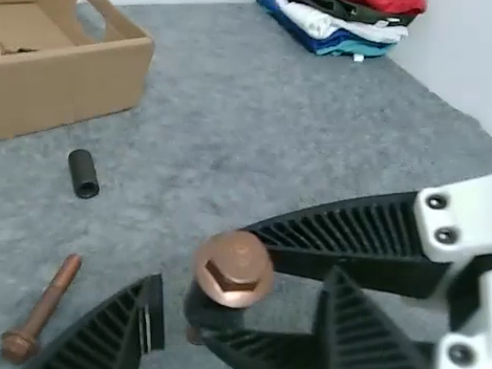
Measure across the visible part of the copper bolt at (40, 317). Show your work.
True size ≈ 5.6 cm
Edges: (6, 359), (72, 280)
Size in pixels = sqrt((72 - 6)^2 + (359 - 280)^2) = 103 px
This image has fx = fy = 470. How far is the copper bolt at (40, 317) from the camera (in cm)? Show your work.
Depth = focal length * true size / size in pixels = 470 * 5.6 / 103 = 25.6 cm
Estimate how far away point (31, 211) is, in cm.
30.9
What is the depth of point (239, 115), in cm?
44.8
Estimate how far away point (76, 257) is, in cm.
28.7
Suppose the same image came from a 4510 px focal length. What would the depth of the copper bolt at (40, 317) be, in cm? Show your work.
Depth = focal length * true size / size in pixels = 4510 * 5.6 / 103 = 245.2 cm
